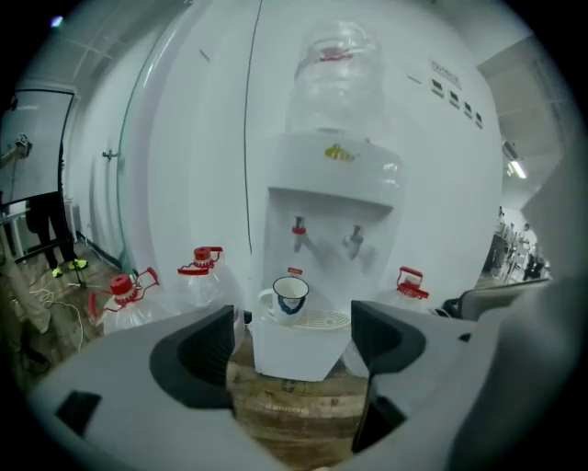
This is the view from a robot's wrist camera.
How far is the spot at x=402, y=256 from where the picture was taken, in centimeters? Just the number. 54.1
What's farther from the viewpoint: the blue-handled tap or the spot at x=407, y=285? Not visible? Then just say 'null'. spot at x=407, y=285
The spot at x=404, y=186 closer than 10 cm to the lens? nope
